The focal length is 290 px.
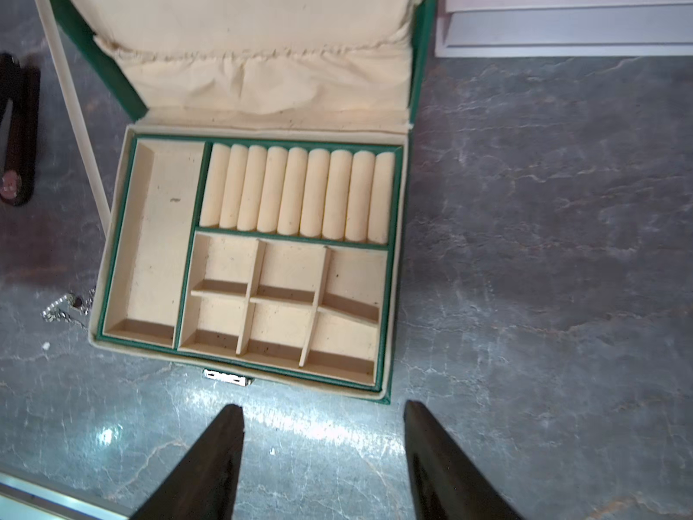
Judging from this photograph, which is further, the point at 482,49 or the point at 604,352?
the point at 482,49

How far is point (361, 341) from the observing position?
213mm

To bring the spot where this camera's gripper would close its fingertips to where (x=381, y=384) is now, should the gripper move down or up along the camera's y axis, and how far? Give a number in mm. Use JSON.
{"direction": "down", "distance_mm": 25}

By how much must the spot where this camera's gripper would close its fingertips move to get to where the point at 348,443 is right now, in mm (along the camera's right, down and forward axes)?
(9, 93, 151)

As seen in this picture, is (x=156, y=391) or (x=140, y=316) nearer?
(x=140, y=316)

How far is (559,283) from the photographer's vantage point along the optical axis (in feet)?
0.814

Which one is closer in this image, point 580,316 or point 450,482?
point 450,482

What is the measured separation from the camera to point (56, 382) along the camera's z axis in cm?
26.7

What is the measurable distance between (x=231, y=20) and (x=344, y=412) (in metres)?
0.282

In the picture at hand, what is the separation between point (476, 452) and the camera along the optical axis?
0.788 feet

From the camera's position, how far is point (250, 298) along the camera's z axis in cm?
20.5

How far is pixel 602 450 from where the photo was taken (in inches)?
9.28

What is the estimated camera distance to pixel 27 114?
290mm

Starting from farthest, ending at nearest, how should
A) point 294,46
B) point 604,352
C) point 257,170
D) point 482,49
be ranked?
point 482,49 > point 604,352 > point 257,170 > point 294,46

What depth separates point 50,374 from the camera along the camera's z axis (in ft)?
0.879

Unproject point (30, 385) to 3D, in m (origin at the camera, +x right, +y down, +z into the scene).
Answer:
(-0.323, 0.120, 0.268)

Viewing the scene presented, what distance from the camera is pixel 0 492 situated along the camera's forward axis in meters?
0.260

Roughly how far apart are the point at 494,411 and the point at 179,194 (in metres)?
0.302

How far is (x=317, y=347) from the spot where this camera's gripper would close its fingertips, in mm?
118

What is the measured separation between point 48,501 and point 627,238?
0.554 metres

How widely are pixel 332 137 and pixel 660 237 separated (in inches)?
10.28

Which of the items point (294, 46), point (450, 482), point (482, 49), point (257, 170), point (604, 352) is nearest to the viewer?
point (450, 482)

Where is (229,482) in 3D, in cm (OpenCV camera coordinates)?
(-3.4, 5.9, 8.1)

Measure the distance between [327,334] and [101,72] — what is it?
0.246 m

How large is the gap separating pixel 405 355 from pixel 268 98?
21.7 cm

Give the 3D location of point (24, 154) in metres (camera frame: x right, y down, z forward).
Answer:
(-0.357, -0.109, 0.285)

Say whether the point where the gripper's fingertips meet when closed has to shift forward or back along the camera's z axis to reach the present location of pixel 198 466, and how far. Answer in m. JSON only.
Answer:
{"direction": "back", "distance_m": 0.031}
